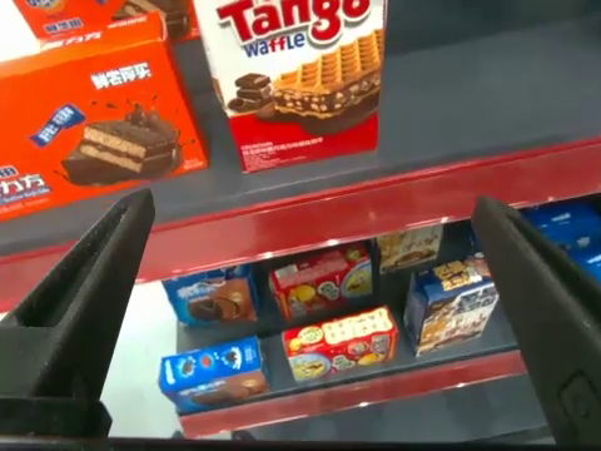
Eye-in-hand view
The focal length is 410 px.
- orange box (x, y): (49, 115)
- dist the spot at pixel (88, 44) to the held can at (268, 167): not found
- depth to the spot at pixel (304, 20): 22 centimeters
